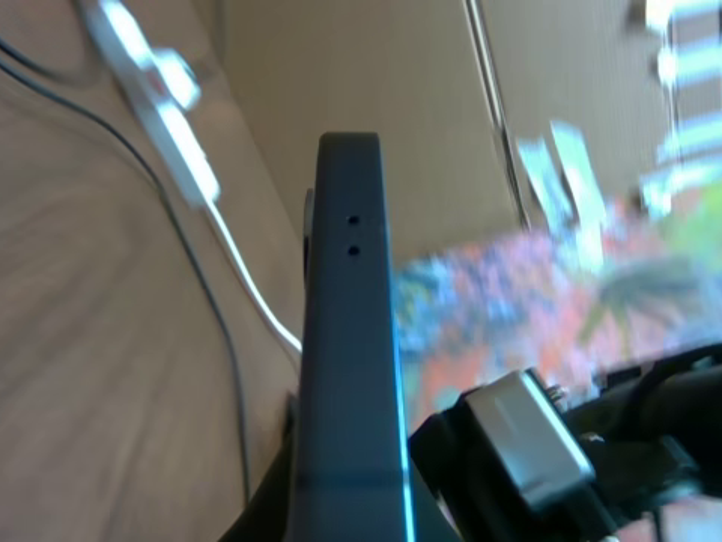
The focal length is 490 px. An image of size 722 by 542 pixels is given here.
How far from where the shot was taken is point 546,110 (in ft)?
2.98

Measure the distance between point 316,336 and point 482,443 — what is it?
123 mm

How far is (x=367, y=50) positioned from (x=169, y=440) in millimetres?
722

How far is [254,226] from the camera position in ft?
2.46

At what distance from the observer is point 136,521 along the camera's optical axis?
1.033ft

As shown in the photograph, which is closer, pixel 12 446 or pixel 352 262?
pixel 352 262

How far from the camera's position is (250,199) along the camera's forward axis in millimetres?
771

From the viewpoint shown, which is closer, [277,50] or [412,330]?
[277,50]

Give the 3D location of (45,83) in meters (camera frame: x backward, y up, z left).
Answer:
(-0.367, 0.143, 0.241)

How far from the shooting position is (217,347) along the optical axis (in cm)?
50.3

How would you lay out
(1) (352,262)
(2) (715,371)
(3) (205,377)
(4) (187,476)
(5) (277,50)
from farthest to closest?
(5) (277,50) → (3) (205,377) → (4) (187,476) → (2) (715,371) → (1) (352,262)

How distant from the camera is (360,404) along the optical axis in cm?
7.3

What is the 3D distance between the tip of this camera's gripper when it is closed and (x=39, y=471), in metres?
0.25

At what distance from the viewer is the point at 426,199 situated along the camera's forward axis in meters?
0.98

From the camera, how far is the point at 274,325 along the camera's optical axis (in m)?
0.67

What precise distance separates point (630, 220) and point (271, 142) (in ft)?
2.45

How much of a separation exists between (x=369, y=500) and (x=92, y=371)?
315 mm

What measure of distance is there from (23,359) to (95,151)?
8.00 inches

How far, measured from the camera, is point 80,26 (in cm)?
44.0

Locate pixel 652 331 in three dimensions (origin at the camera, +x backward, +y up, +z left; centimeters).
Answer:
(-114.1, -14.2, -67.6)

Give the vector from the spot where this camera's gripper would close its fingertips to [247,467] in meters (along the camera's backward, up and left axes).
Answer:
(-0.386, -0.161, 0.110)

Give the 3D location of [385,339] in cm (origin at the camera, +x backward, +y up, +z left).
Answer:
(-8.0, -1.1, -0.4)

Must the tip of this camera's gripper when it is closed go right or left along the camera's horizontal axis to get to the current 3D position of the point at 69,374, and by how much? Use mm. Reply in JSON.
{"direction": "left", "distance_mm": 180}

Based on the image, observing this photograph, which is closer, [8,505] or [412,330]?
[8,505]

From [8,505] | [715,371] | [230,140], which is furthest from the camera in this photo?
[230,140]

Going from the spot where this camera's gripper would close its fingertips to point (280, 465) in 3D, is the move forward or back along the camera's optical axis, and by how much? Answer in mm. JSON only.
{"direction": "back", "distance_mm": 18}

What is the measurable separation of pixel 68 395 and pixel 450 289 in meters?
0.87
